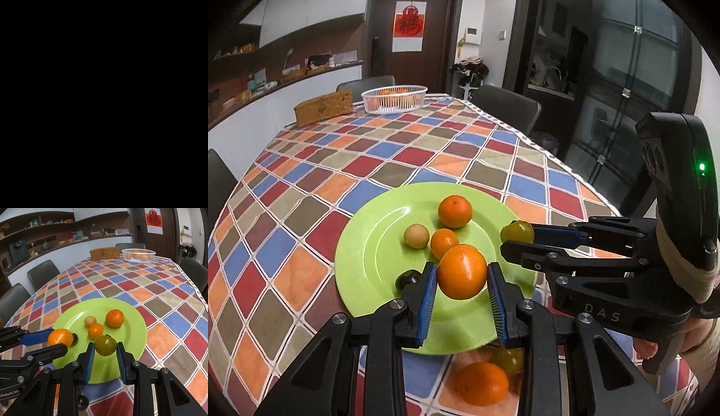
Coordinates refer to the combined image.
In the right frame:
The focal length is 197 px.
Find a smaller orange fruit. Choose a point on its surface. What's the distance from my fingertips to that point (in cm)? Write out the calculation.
Where the fingertips would meet: at (461, 269), depth ≈ 13.1 cm
Smaller orange fruit: at (444, 242), depth ≈ 19.2 cm
Forward = object depth − fingertip depth = 19.2 − 13.1 = 6.1 cm
Right of the fingertips ≈ -1.7 cm
Down from the fingertips ≈ -1.0 cm
Straight-line distance = √(forward² + right² + down²) = √(6.1² + (-1.7)² + (-1.0)²) = 6.4 cm
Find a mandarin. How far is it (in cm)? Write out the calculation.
Pixel: (454, 211)
Opposite edges: (455, 194), (455, 229)
Span in pixels = 229 − 194 = 35 px
Real span ≈ 4.0 cm
Distance = focal length × real span ÷ span in pixels = 197 × 4.0 ÷ 35 = 22.5 cm
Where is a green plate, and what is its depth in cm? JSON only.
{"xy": [361, 252], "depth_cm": 18.9}
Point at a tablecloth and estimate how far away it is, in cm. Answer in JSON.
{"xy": [387, 153], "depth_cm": 37.4}
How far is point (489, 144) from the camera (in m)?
0.448
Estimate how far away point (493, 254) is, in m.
0.219
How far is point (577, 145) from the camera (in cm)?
115.5
